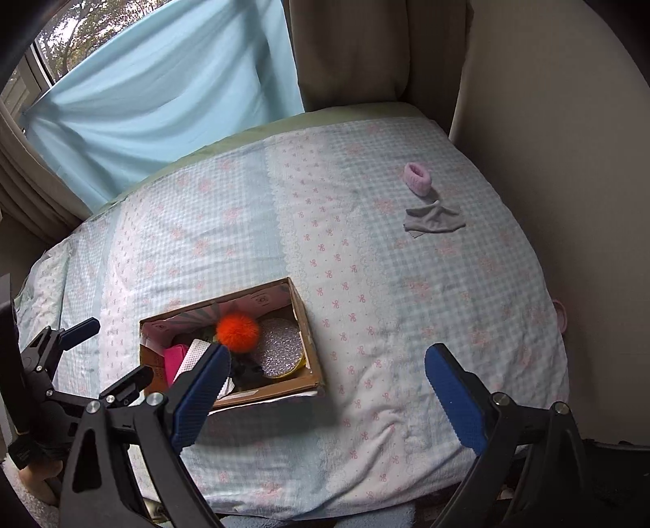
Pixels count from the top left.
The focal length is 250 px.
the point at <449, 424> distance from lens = 12.9 in
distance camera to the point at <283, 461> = 13.4 in
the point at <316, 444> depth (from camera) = 13.6 in
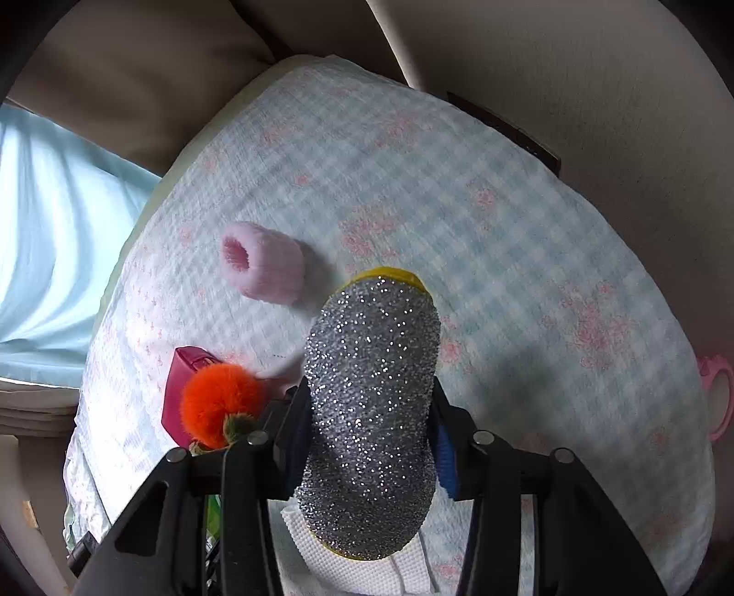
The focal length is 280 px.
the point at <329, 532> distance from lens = 3.2 in
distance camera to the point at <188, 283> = 11.6 in
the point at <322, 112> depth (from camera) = 9.3 in
